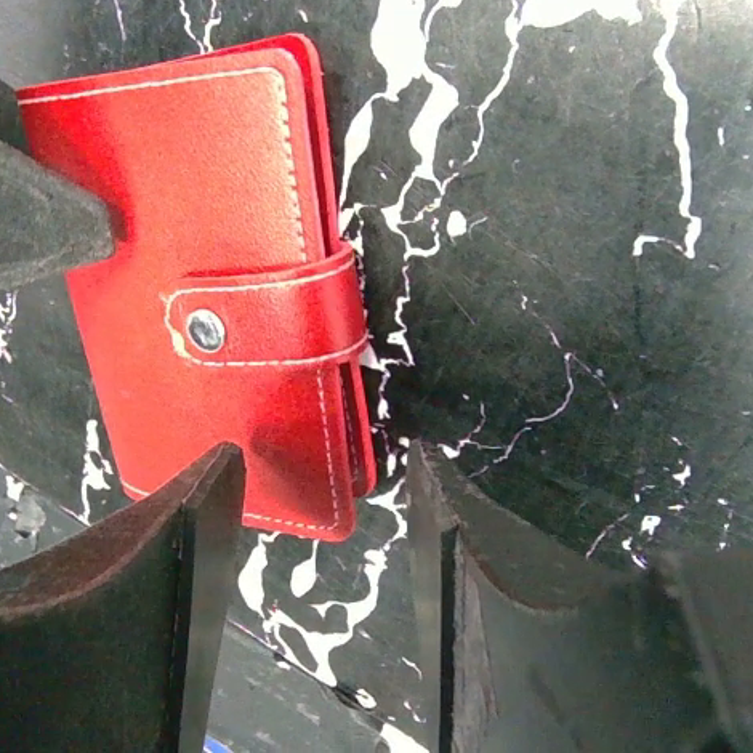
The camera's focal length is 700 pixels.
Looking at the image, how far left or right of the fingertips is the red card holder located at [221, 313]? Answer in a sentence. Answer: That's 1.9 cm left.
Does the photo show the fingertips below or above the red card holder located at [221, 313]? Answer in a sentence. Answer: In the photo, the fingertips are below the red card holder located at [221, 313].
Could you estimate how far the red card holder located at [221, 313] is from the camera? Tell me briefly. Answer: 14.1 cm from the camera.
